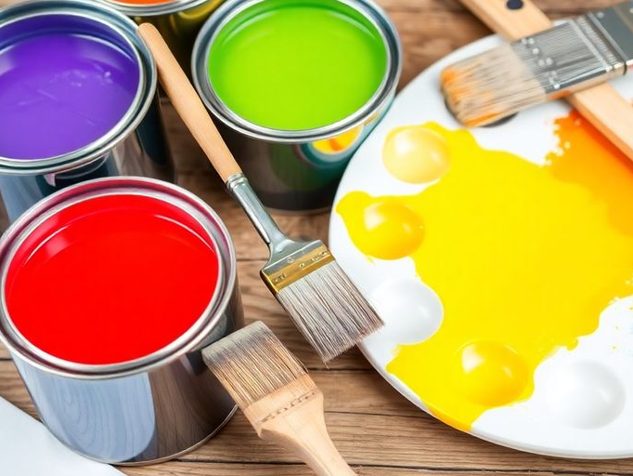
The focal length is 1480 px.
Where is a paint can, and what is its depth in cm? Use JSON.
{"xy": [113, 317], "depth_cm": 66.0}
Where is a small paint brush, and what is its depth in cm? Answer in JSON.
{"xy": [287, 258], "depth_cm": 67.9}
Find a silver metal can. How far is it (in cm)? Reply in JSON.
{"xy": [138, 386], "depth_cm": 63.3}
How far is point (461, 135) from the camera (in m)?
0.770
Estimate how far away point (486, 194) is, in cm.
74.9
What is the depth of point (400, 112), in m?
0.777
